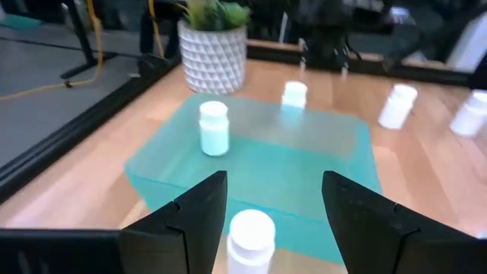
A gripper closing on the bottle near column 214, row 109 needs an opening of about 4 cm.
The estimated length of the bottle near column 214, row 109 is 8 cm.
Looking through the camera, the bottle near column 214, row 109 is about 33 cm away.
